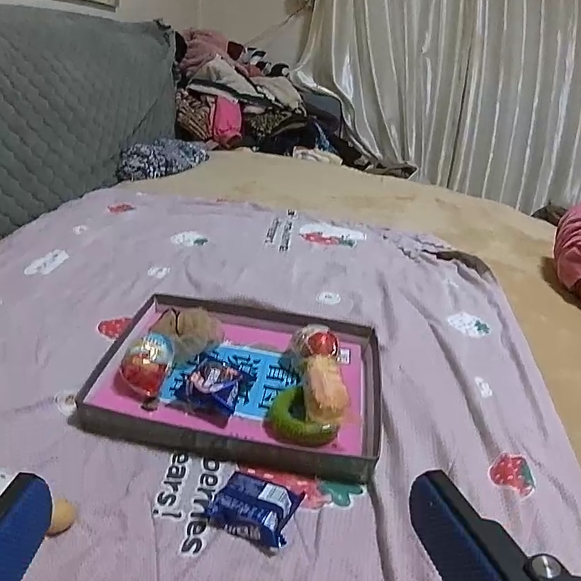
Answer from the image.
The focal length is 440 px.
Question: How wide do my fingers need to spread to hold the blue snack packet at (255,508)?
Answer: 6.3 cm

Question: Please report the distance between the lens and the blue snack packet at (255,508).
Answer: 32.8 cm

